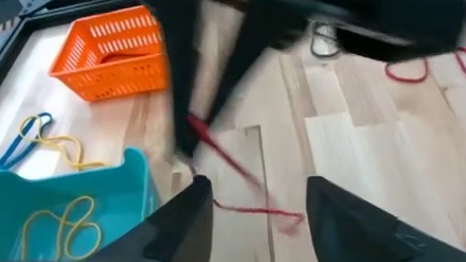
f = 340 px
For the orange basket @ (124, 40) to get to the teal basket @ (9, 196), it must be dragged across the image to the left.
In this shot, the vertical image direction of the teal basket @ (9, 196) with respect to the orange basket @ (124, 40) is down.
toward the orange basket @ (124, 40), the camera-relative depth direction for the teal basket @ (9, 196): farther
